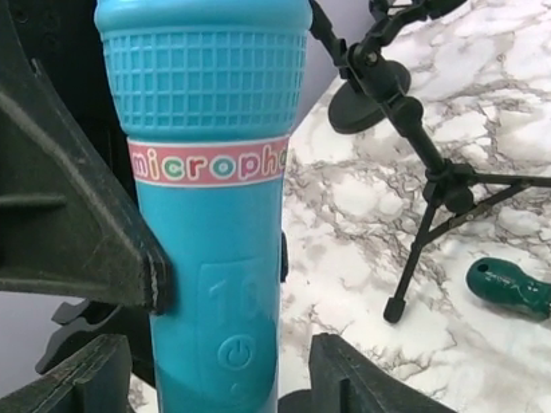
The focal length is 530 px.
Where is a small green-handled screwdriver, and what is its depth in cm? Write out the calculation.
Pixel: (498, 282)
Opposite edges: (530, 315), (546, 283)
Apparent size = sqrt((546 - 530)^2 + (315 - 283)^2) = 36 px
Actual size ≈ 2.5 cm
Depth = focal length * actual size / apparent size = 530 * 2.5 / 36 = 36.8 cm
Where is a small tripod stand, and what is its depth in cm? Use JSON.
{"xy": [373, 95], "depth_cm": 36.0}
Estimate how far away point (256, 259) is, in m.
0.12
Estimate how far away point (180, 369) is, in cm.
12.3
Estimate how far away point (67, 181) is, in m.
0.13
